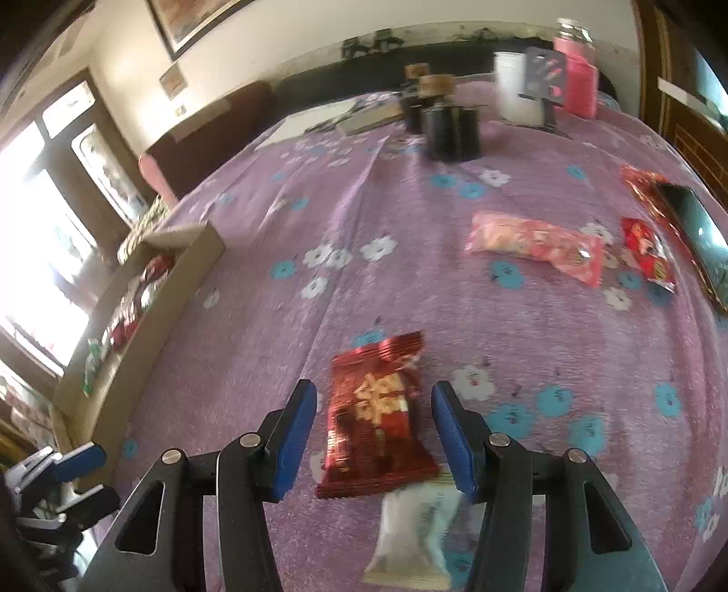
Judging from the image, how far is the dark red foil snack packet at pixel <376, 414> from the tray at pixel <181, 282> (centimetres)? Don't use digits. Twenty-two centimetres
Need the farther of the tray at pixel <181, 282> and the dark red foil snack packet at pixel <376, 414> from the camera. The tray
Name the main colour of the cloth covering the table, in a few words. Dusty purple
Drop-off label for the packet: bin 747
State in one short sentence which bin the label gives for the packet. The label gives bin 747 for the packet.
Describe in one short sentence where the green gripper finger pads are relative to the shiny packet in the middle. The finger pads on either side of the shiny packet are blue, not green.
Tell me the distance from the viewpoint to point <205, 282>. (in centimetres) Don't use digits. Twenty-four centimetres
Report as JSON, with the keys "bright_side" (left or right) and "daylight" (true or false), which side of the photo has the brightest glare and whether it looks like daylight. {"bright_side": "left", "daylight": true}
